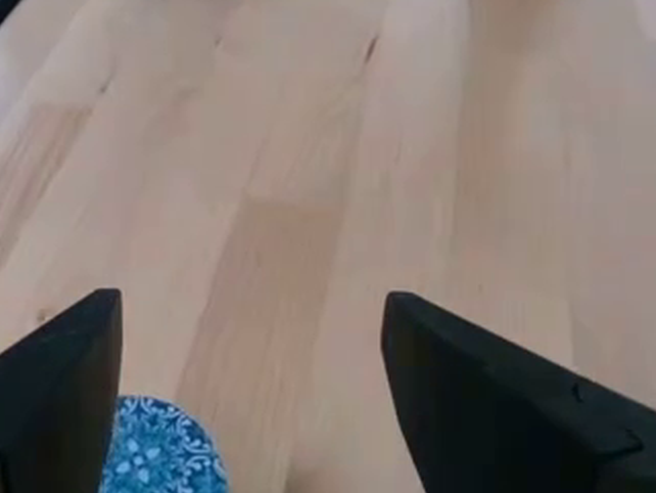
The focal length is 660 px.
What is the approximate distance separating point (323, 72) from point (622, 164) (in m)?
0.152

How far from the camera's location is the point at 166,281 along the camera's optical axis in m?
0.279

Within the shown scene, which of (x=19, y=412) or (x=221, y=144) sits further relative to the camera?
(x=221, y=144)

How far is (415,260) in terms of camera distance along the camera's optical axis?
29.6 centimetres

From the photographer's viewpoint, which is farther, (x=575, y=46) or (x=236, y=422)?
(x=575, y=46)

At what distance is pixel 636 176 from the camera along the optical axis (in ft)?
1.099

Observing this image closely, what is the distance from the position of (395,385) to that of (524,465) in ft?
0.103

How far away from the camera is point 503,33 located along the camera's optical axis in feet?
1.308

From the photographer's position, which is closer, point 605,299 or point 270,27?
point 605,299

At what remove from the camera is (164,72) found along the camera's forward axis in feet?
1.189

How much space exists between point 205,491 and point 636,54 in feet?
1.094

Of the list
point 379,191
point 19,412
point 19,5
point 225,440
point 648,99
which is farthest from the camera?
point 19,5

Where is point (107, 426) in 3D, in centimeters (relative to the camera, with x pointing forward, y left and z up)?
(9.3, 3.2, -2.6)

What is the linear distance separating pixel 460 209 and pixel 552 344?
71mm

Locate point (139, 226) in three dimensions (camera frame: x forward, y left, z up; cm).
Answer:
(29.5, 8.6, 0.9)

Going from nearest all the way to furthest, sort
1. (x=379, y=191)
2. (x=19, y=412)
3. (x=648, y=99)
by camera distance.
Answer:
(x=19, y=412) → (x=379, y=191) → (x=648, y=99)

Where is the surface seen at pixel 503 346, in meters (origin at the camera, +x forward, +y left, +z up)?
(0.090, -0.021, -0.012)

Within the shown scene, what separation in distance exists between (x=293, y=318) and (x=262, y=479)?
66 mm

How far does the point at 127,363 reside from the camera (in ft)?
0.835

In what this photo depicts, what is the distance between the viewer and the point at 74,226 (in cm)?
29.2

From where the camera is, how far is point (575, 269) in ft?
0.984

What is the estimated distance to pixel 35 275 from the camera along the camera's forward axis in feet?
0.901

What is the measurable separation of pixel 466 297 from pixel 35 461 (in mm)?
239
